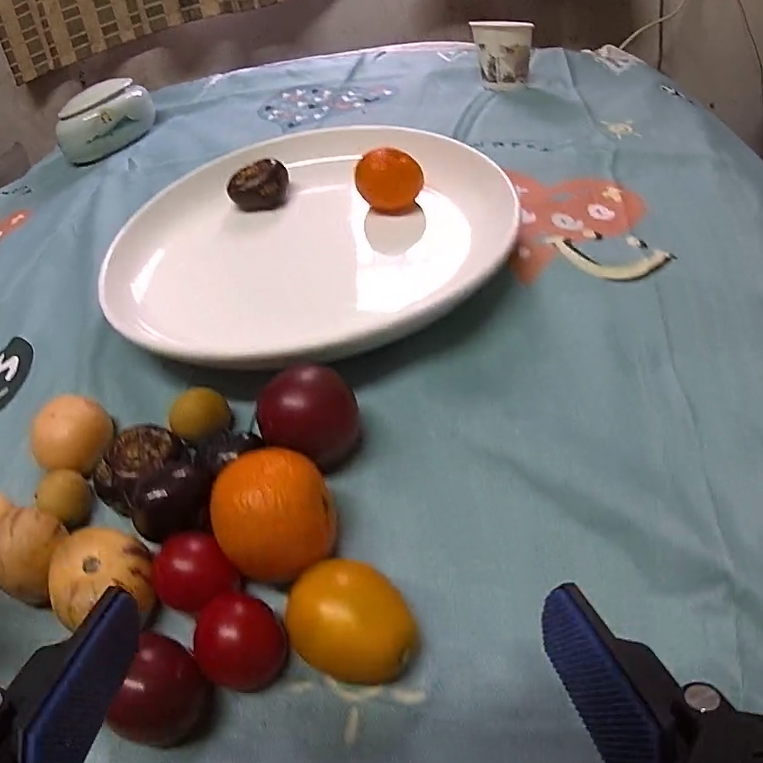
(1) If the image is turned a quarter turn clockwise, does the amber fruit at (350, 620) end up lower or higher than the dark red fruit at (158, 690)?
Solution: Lower
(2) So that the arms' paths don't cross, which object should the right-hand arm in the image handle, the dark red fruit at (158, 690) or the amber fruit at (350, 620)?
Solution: The amber fruit
